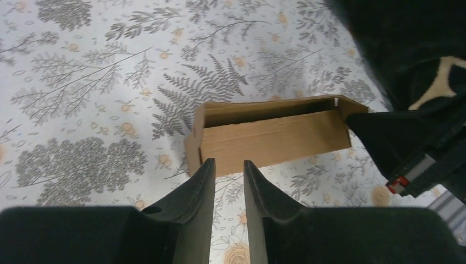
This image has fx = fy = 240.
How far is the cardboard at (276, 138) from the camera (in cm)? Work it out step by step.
Actual span ≈ 6.4 cm
Edges: (274, 101), (278, 162)
Span in pixels = √((278 - 274)² + (162 - 101)²) = 61 px
Distance from the camera = focal length × actual span / span in pixels = 240 × 6.4 / 61 = 25.2 cm
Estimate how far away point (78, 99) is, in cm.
28.0
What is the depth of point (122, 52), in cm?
30.4
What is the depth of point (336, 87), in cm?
40.1
